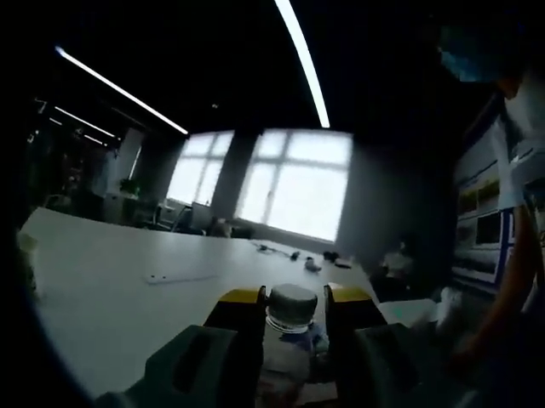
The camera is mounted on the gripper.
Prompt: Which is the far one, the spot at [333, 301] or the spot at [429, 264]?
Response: Comparing how far the spot at [333, 301] and the spot at [429, 264] are from the camera, the farther is the spot at [429, 264].

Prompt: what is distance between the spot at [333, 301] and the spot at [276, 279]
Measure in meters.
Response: The spot at [333, 301] and the spot at [276, 279] sit about 0.66 meters from each other.

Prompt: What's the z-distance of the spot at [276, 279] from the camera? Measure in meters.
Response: The scene depth at the spot at [276, 279] is 0.70 meters.

